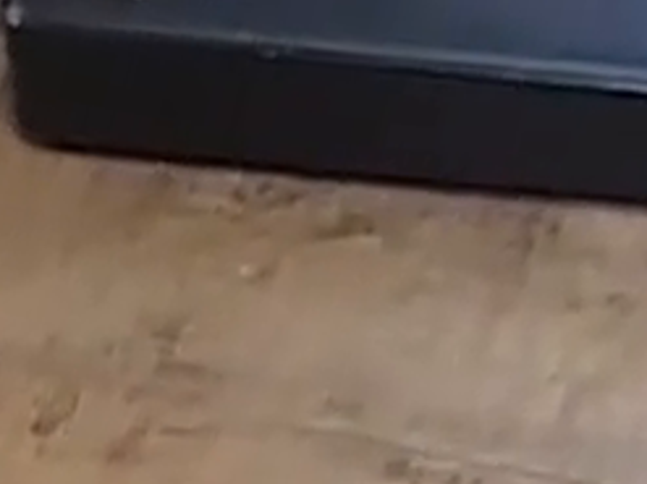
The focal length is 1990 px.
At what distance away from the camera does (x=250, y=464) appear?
0.819ft

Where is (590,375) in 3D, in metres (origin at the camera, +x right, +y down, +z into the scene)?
(0.035, 0.018, 0.262)

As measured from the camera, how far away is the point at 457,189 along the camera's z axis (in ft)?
0.963

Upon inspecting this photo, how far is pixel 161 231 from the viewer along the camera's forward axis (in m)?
0.286

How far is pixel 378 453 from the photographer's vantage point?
250 millimetres

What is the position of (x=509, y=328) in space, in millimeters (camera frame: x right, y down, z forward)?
(25, 12, 271)

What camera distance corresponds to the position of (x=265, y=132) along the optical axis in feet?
0.965

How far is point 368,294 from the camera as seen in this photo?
278mm

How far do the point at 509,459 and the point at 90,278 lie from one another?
0.066 m

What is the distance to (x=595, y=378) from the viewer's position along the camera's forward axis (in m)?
0.262

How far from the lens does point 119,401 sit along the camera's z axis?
0.258 m

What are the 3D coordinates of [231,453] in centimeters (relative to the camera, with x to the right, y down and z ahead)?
(-1.2, 2.7, 25.1)

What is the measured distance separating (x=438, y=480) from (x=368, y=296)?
0.038m

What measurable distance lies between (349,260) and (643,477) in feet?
0.191

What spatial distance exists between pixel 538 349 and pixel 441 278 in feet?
0.074

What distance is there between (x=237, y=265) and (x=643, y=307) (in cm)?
5.7

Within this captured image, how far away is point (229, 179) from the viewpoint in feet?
0.973

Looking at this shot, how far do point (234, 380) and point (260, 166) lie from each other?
47 mm
